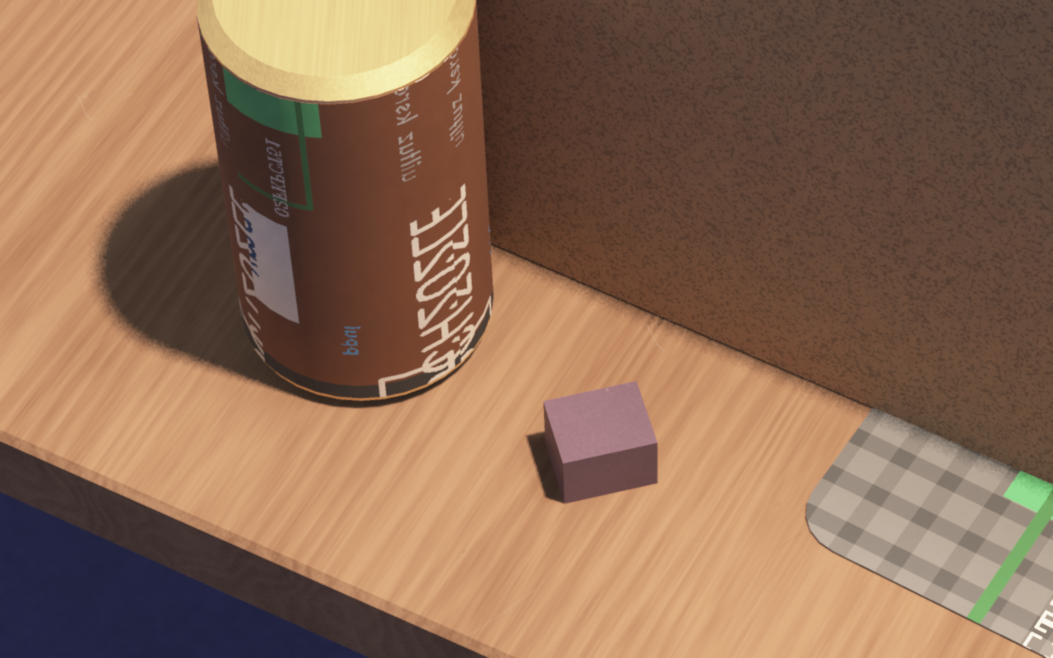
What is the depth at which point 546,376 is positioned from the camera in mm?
905

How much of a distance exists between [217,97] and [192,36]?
6.14 inches

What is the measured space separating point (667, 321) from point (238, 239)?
118 millimetres

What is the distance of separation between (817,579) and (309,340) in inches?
5.52

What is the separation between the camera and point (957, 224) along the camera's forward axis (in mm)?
824

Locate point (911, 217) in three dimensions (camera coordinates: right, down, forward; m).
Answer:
(0.091, -0.026, 0.831)

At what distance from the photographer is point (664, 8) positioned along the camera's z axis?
0.824 meters

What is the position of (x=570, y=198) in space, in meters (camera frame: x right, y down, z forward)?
(0.011, -0.033, 0.899)

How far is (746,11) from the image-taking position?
809 millimetres

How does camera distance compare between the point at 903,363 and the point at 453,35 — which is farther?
the point at 903,363

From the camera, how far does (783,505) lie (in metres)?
0.877

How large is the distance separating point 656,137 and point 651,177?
0.016 metres

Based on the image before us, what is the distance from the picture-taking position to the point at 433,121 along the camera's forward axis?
0.826 metres

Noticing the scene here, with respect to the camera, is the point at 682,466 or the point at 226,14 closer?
the point at 226,14

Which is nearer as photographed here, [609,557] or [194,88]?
[609,557]

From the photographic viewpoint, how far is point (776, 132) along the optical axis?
83.5 centimetres

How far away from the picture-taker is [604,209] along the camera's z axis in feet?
2.934
